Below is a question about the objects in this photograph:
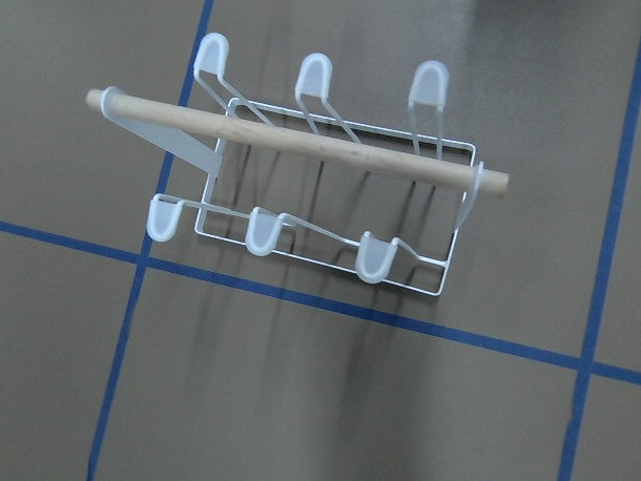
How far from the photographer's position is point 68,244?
1.596 feet

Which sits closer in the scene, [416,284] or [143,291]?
[416,284]

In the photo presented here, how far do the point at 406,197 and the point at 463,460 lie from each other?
0.733 ft

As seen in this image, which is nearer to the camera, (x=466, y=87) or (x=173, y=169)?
(x=466, y=87)

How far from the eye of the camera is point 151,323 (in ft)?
1.512

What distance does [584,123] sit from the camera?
403mm

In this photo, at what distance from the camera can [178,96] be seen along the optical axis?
479 millimetres

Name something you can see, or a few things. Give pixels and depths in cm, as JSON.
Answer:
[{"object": "prongs", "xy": [266, 231], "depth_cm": 28.7}]

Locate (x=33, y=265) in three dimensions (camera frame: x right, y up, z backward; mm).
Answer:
(-290, -25, -492)

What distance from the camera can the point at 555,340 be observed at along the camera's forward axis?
392 mm

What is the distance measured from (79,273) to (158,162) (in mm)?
135

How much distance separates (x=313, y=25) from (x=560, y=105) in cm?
23.3

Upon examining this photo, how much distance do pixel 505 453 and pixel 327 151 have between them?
29.3 cm

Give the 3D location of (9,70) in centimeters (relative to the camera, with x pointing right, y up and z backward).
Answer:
(-33.2, 18.2, -52.0)

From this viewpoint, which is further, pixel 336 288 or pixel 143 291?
pixel 143 291

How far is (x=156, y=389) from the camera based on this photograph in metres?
0.453

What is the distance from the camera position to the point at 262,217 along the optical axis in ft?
0.947

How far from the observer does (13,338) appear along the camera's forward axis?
0.489 m
